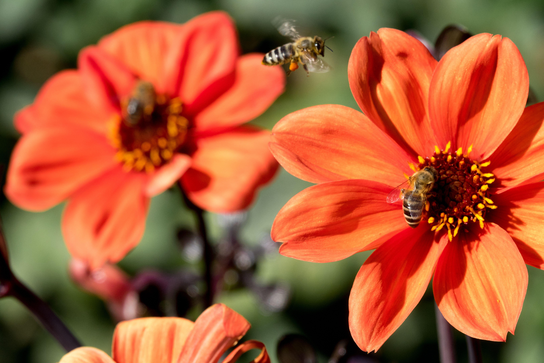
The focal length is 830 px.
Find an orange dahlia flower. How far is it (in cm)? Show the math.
Pixel: (144, 131)
Endpoints: (14, 203), (279, 68)
Size in pixels = √((279 - 14)² + (203 - 68)²) = 297 px
Real size ≈ 7.6 cm
Depth = focal length · real size / size in pixels = 830 · 7.6 / 297 = 21.2 cm
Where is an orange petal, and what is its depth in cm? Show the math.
Pixel: (337, 147)
Endpoints: (272, 133), (412, 160)
Size in pixels = √((412 - 272)² + (160 - 133)²) = 143 px
Real size ≈ 2.8 cm
Depth = focal length · real size / size in pixels = 830 · 2.8 / 143 = 16.3 cm
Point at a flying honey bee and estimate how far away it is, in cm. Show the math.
Pixel: (297, 50)
Endpoints: (272, 22), (330, 66)
Size in pixels = √((330 - 272)² + (66 - 22)²) = 73 px
Real size ≈ 1.7 cm
Depth = focal length · real size / size in pixels = 830 · 1.7 / 73 = 19.3 cm
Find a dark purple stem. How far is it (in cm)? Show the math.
Pixel: (206, 252)
Endpoints: (183, 192), (212, 302)
Size in pixels = √((212 - 183)² + (302 - 192)²) = 114 px
Real size ≈ 2.7 cm
Depth = focal length · real size / size in pixels = 830 · 2.7 / 114 = 19.7 cm
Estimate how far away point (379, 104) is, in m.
0.17
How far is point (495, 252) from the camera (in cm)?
15.9
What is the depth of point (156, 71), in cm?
22.6
